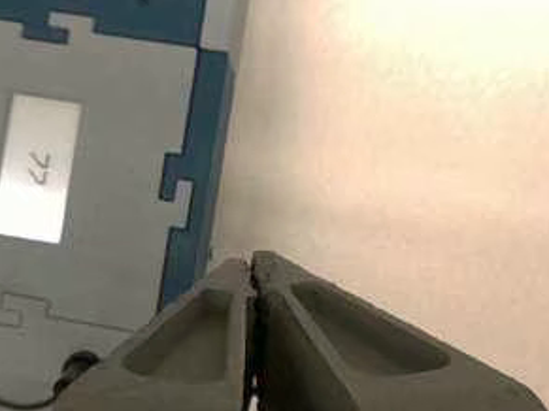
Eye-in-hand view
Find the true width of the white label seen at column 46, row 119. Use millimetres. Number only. 24
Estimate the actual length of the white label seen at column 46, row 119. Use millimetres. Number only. 48
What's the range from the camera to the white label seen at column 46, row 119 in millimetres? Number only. 278
